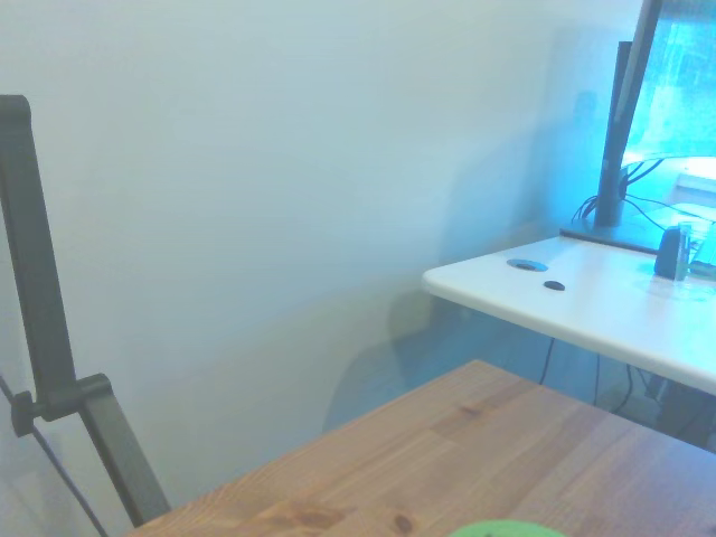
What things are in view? A wooden tabletop, a white desk, a monitor on a stand, cables, a dark jointed arm, a green object and a pale wall.
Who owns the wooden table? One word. Unknown
Estimate the camera's range to pixel (289, 346). ~0.877 m
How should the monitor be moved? Hold it by its stand and frame, keep off the screen, and mind the cables.
